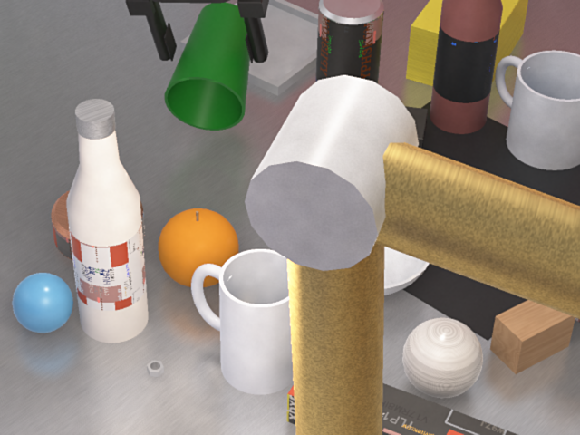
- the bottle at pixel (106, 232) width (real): 0.06 metres
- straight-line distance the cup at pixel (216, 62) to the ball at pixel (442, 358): 0.40 metres
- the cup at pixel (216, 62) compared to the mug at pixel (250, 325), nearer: the mug
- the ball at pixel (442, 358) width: 0.07 metres
